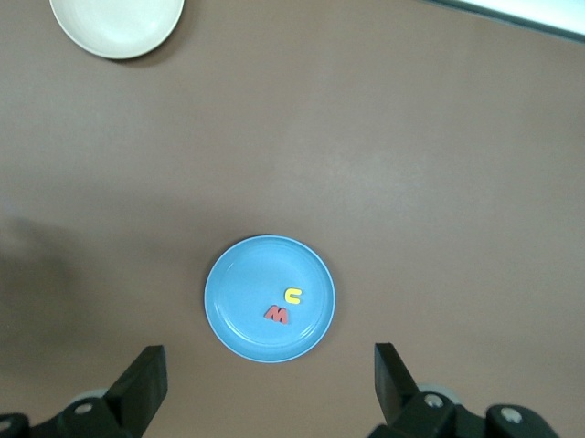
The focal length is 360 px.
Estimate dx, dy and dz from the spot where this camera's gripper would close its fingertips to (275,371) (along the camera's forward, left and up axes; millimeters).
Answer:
(402, 20, -184)

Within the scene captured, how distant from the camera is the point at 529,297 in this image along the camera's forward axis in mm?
553

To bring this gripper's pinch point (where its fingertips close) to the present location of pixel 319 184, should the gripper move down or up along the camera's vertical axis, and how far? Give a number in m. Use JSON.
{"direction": "up", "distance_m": 0.115}

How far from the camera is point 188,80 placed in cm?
53.7

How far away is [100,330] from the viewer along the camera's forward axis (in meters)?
0.56

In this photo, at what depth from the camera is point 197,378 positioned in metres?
0.57

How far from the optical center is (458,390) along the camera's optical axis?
56.4 centimetres

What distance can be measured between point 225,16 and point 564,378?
2.547 ft

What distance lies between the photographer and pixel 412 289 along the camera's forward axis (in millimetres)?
555

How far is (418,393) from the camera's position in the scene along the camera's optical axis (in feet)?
0.37

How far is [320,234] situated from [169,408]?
0.38m

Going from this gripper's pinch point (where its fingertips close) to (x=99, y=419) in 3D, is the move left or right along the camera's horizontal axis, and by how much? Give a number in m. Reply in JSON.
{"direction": "left", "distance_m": 0.044}

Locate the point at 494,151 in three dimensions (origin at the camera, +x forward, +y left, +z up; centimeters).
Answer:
(54.0, -30.7, 10.7)

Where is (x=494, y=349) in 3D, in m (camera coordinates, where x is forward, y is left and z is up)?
(0.559, -0.320, -0.206)

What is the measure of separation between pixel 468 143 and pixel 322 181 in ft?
0.76

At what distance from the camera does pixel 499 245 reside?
21.61 inches

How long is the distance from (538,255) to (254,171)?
0.46 meters

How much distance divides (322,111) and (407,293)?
0.31 metres

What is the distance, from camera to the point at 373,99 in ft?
1.76

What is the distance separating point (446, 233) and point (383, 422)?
0.32m

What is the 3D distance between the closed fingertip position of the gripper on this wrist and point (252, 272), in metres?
0.39

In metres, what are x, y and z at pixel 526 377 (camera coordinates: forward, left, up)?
(0.561, -0.371, -0.252)
